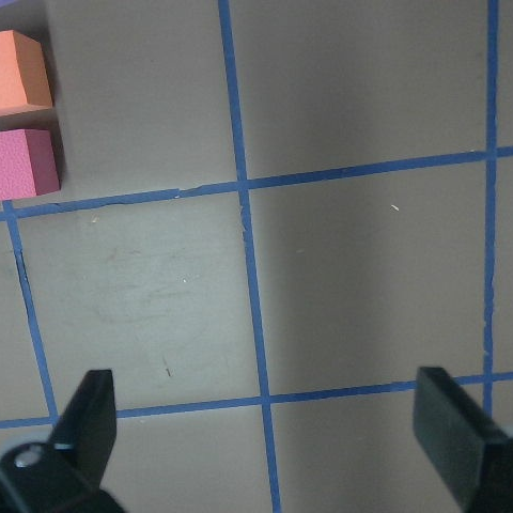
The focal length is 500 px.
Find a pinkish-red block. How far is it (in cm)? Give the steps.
Position in the image: (9, 165)
Edges: (5, 132), (13, 198)
Span in pixels = sqrt((13 - 5)^2 + (198 - 132)^2) = 66 px
Real span: about 5.7 cm
Distance = focal length * real span / span in pixels = 500 * 5.7 / 66 = 43.2 cm
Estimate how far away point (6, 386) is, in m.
0.558
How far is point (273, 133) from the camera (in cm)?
48.2
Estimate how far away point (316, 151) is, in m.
0.484
